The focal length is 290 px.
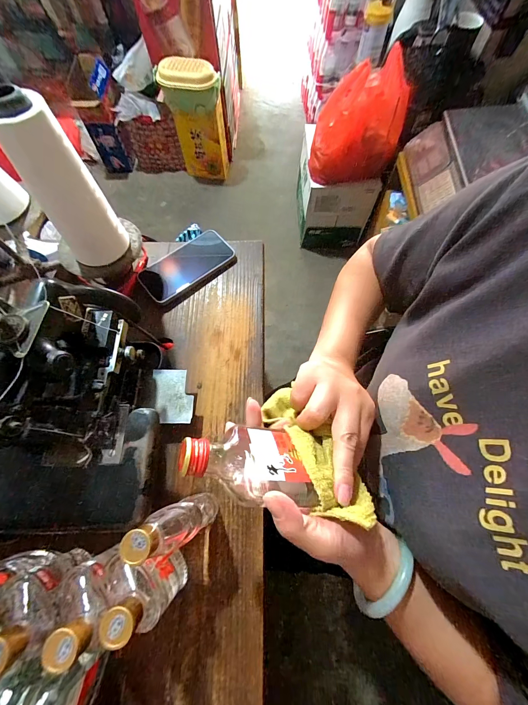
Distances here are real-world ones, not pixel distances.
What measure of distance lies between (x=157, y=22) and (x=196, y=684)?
5.882 ft

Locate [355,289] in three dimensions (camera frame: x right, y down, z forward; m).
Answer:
(0.123, -0.084, 0.393)

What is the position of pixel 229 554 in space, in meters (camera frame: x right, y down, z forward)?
(-0.040, 0.234, 0.339)

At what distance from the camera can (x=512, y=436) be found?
0.211 meters

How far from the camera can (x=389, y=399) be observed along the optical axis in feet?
0.924

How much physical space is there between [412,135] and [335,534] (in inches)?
51.61

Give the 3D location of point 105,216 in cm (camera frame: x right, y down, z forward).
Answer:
(-19.1, -16.3, 35.1)

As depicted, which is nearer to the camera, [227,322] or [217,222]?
[227,322]

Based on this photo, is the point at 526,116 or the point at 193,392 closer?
the point at 193,392

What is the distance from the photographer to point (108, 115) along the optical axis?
1362 mm

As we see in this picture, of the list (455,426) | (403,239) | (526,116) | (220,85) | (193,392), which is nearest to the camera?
(455,426)

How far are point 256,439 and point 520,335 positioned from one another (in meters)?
0.213

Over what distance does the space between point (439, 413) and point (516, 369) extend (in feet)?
0.213

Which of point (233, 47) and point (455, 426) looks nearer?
point (455, 426)

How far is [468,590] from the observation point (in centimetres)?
21.8

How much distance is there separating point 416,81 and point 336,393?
1187mm

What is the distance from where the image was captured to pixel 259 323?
1.467ft

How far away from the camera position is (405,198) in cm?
100.4

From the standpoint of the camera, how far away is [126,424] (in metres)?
0.286

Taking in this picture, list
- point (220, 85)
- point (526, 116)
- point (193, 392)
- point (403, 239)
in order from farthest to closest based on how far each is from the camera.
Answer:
point (220, 85) > point (526, 116) > point (193, 392) > point (403, 239)

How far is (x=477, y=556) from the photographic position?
8.38 inches

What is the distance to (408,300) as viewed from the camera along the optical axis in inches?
14.13

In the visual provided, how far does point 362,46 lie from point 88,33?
1242 mm
